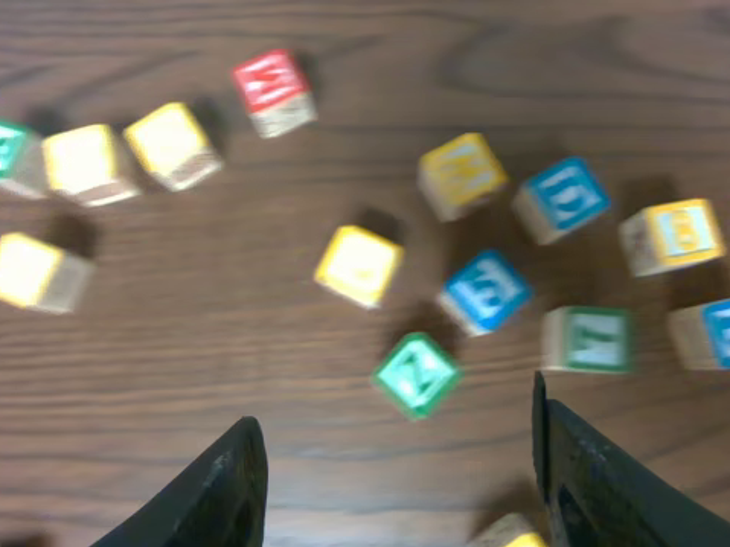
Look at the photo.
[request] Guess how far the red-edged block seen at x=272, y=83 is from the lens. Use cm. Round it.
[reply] 26 cm
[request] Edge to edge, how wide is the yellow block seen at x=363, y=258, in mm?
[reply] 33 mm
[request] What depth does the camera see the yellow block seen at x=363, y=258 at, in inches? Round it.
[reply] 9 in
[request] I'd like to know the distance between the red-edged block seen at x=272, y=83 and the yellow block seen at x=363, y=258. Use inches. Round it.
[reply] 4 in
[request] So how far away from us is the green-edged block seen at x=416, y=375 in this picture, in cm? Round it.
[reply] 23 cm
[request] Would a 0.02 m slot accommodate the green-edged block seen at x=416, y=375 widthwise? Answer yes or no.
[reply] no
